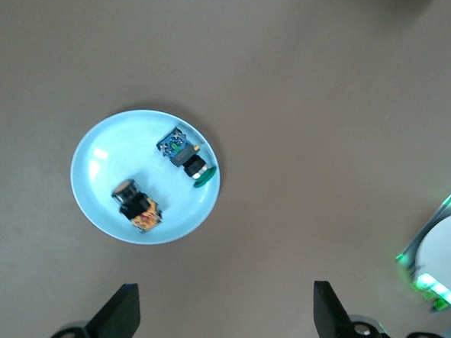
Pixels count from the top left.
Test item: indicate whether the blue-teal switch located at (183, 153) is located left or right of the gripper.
left

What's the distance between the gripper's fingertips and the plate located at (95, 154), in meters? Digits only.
0.29

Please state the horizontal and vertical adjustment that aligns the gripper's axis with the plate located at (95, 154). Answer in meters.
left: 0.18, up: 0.07

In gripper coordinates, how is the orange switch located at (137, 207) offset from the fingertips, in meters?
left: 0.13, up: 0.00, forward: 0.22

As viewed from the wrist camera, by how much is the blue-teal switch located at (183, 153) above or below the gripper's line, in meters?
up: 0.07

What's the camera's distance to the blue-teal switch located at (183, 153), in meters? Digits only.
0.37

